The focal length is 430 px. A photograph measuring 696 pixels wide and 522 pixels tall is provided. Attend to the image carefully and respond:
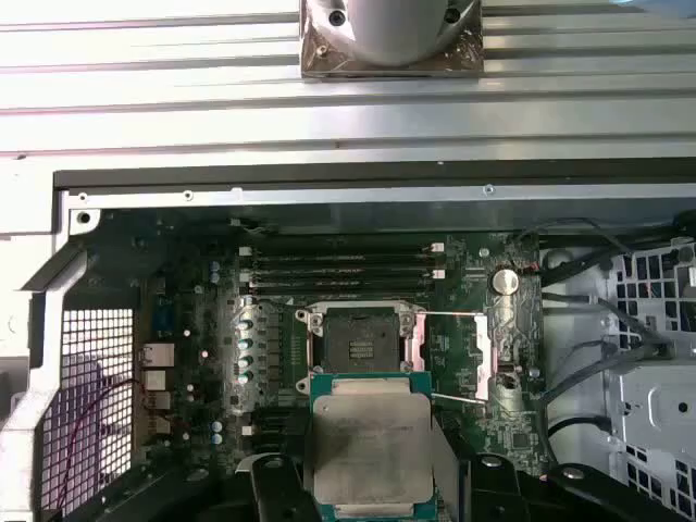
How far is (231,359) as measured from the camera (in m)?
0.340

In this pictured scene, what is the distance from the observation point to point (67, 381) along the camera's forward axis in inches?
9.33

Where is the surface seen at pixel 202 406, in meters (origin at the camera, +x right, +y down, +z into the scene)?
(-0.111, 0.110, 0.336)

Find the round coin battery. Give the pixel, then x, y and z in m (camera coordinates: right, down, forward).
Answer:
[501, 280], at (0.122, 0.011, 0.336)

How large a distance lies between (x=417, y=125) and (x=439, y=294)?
15.0cm

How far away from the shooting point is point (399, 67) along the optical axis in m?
0.370

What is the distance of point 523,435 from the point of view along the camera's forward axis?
331mm

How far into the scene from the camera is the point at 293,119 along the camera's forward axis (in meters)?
0.380

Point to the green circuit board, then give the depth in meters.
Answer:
(208,325), 0.343 meters

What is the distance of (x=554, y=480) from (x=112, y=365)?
269mm

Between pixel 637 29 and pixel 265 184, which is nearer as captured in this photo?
pixel 265 184

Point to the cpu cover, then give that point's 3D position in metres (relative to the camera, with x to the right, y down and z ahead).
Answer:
(487, 352), at (0.096, 0.058, 0.289)

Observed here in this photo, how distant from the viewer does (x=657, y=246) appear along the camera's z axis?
0.297 m

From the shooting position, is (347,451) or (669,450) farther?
(669,450)

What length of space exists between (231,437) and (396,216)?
21.2 centimetres

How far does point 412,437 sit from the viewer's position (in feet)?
0.516

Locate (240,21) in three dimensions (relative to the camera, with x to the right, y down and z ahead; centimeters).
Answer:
(-9.5, -22.2, 38.7)

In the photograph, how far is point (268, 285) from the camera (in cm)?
34.3

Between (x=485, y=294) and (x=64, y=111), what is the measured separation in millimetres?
396
